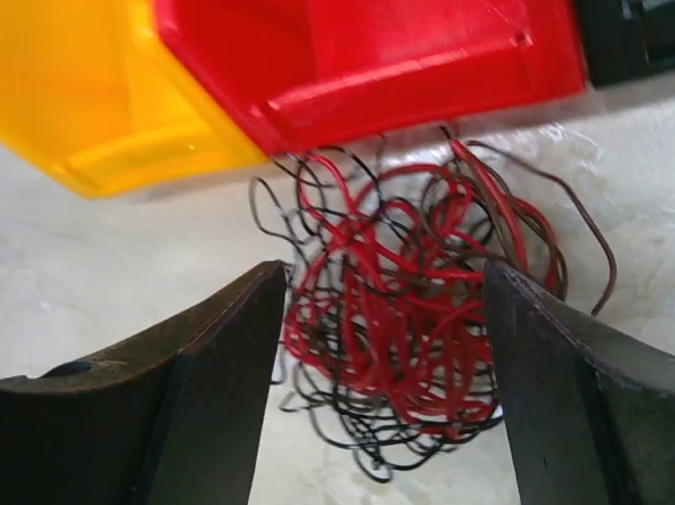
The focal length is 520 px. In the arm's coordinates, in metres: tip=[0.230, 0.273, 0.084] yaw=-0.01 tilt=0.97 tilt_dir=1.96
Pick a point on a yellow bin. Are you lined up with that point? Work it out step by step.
Yellow bin: at (70, 77)
Going straight down, the gripper lands at: (453, 256)
Error right in the picture ≈ -0.185 m
Error up in the picture ≈ 0.081 m
Picture right, in the arm's axes = (cos(yaw), sin(yaw)) = (cos(-0.01), sin(-0.01)) = (1.000, -0.010)
Picture up, in the arm's axes = (-sin(yaw), cos(yaw)) = (0.010, 1.000)
Move = error right × picture right + error up × picture up = -0.185 × (1.000, -0.010) + 0.081 × (0.010, 1.000) = (-0.184, 0.083) m
Goal = tip + move = (0.230, 0.273) + (-0.184, 0.083) = (0.046, 0.356) m
Length of the move = √((-0.184)² + 0.083²) = 0.202 m
Lined up (within 0.02 m)? 0.202 ≥ 0.02, so no
